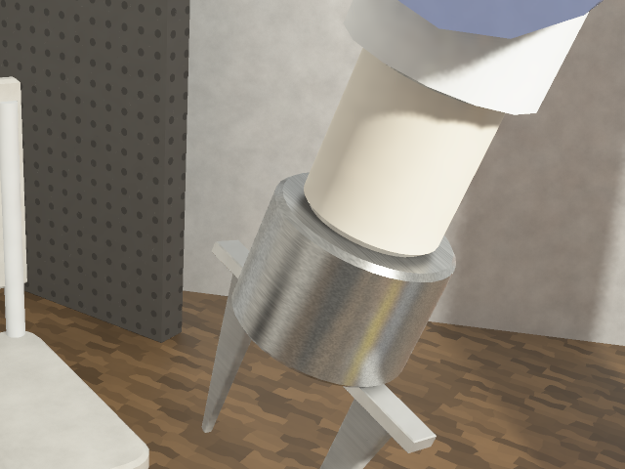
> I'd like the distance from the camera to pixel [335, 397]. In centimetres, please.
235
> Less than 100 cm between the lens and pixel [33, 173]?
no
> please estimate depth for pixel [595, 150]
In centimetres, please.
254
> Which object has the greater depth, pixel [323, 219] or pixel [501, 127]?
pixel [501, 127]
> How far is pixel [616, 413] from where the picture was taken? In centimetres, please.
237
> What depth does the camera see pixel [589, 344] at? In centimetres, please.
270
